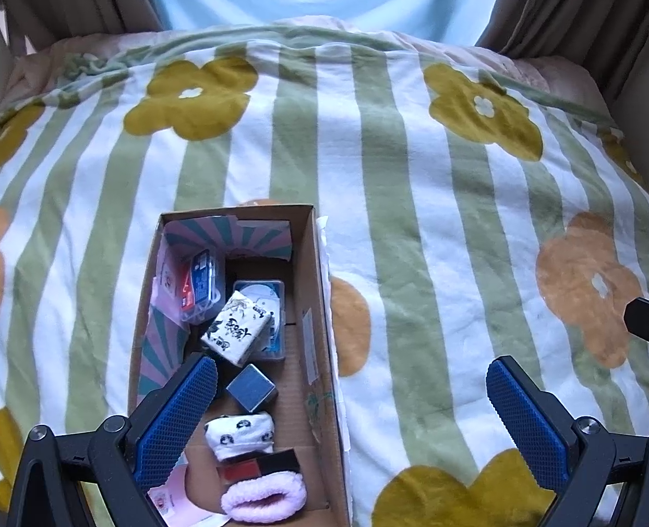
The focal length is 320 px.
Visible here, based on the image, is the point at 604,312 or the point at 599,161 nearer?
the point at 604,312

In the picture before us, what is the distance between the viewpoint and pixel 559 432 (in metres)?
0.056

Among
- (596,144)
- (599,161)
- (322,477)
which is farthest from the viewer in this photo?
(596,144)

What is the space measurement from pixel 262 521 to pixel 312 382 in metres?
0.146

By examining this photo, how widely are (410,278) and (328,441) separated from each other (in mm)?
243

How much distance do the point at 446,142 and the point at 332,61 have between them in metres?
0.292

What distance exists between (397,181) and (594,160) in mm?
454

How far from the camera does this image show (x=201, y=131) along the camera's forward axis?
1.500ft

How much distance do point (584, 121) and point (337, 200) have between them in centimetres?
76.2

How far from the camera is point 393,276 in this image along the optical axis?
16.02 inches

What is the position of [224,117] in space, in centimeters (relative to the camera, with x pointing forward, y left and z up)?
(46.6, 16.7, 23.6)

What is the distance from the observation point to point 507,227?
1.450 feet

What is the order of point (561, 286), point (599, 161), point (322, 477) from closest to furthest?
point (322, 477)
point (561, 286)
point (599, 161)

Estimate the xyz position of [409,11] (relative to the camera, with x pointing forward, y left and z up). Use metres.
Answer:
(0.768, -0.250, 0.811)

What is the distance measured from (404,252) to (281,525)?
358mm

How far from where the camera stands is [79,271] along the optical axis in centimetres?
35.4

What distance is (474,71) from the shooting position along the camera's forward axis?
57.8 centimetres

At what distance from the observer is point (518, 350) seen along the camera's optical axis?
36.6 cm

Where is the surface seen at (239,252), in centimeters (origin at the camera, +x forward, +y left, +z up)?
(37.7, 10.2, 1.3)

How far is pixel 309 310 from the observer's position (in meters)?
0.297

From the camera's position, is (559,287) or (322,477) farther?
(559,287)

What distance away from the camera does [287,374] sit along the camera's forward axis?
33.5cm

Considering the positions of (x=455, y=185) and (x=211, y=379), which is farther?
(x=455, y=185)
